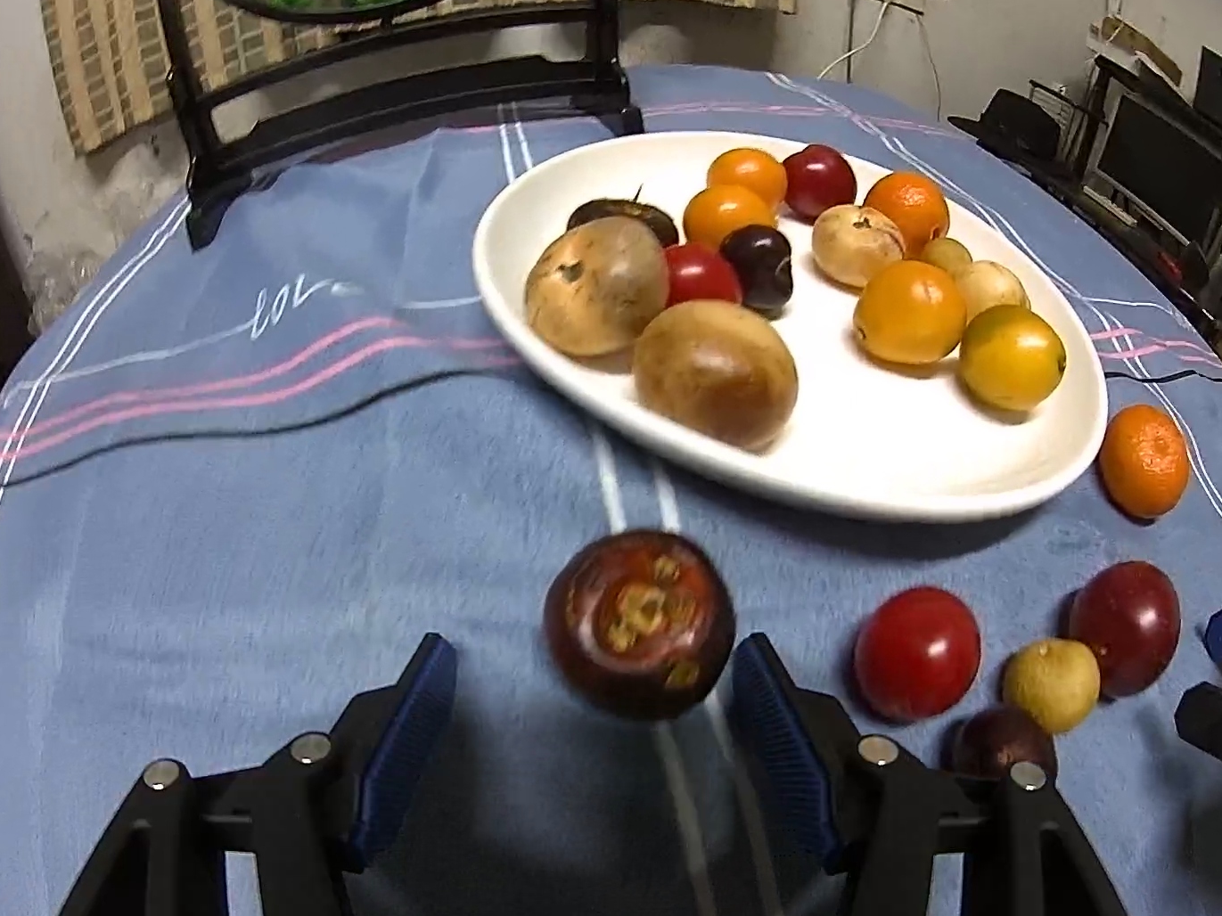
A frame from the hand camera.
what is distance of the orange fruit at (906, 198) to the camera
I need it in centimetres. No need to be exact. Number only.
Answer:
19
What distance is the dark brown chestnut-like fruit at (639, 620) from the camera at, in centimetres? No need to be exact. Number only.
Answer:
11
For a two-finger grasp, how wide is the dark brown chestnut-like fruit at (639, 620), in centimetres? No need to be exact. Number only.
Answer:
4
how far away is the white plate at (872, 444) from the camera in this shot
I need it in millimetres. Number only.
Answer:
154
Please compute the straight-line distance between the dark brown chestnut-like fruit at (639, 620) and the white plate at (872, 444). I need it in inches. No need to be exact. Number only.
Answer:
4
